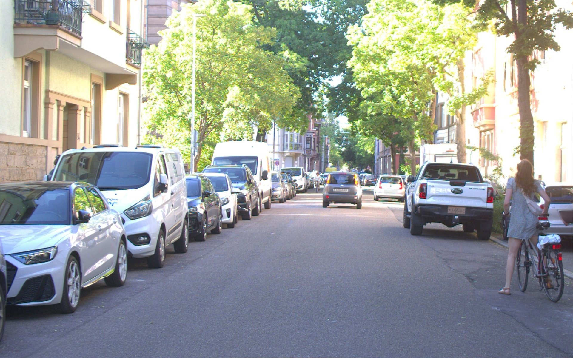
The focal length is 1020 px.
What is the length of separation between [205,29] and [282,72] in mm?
6868

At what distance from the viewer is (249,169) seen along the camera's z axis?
33.5 metres

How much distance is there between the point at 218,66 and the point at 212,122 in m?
3.10

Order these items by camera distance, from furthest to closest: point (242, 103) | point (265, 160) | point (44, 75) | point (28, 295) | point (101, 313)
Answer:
point (242, 103)
point (265, 160)
point (44, 75)
point (101, 313)
point (28, 295)

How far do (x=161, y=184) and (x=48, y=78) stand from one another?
9454mm

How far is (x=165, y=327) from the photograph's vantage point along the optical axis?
33.2ft

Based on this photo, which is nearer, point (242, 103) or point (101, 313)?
point (101, 313)

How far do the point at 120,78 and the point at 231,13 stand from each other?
2634 centimetres

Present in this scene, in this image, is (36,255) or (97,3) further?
(97,3)

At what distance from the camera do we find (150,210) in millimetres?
15728

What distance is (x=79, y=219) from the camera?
38.3 feet

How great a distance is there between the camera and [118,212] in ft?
44.3

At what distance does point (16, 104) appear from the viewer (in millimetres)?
22480

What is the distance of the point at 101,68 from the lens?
29706 millimetres

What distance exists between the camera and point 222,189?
81.9ft

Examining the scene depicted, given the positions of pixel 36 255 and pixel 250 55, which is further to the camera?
pixel 250 55

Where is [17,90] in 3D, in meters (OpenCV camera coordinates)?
(-5.90, -1.86, 22.54)

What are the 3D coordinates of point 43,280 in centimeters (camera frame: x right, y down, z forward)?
(-246, 107, 1046)

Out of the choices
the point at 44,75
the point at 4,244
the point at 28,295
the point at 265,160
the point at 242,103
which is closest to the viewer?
the point at 4,244

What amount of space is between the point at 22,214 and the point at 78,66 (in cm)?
1402

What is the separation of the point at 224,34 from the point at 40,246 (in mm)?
47407

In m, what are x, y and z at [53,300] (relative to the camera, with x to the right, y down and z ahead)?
(-2.38, 1.28, 10.56)

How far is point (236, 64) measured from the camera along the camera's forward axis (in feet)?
175
